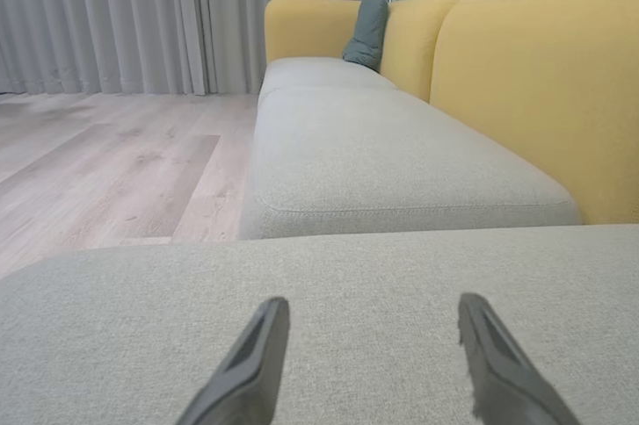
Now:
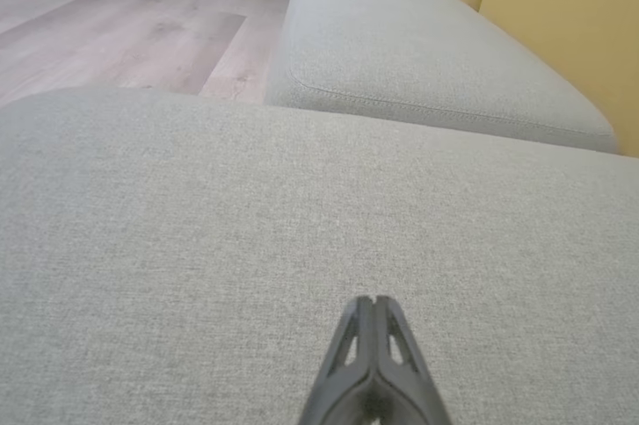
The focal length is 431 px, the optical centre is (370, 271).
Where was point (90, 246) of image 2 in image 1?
out of view
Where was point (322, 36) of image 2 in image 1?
[285, 158]
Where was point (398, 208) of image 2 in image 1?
[366, 338]
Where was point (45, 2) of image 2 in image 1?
[32, 152]
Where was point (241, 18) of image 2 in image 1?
[215, 137]
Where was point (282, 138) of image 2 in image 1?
[252, 280]
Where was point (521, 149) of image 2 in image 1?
[480, 244]
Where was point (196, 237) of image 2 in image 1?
[173, 410]
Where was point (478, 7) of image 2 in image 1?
[428, 99]
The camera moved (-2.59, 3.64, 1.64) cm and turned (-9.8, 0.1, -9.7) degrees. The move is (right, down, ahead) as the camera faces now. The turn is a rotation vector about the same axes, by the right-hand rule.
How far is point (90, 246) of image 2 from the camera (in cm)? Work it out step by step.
Same point in image 1: out of view, so can't triangulate
Estimated depth ≈ 22.1 cm
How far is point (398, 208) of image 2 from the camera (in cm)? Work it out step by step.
Same point in image 1: (366, 338)
Lens distortion: small
Corrected for the turn = (366, 338) rotated by (9.8, -0.1, 9.7) degrees = (360, 262)
Parallax in y = 262 − 208 = 54 px
Pixels from centre = 262 − 271 = -9 px
Depth = (focal length × move down − pixels from centre × move ahead) / parallax = (431 × 3.64 − (-9) × 1.64) / 54 = (1568.84 − (-14.76)) / 54 = 1583.6 / 54 = 29.3 cm
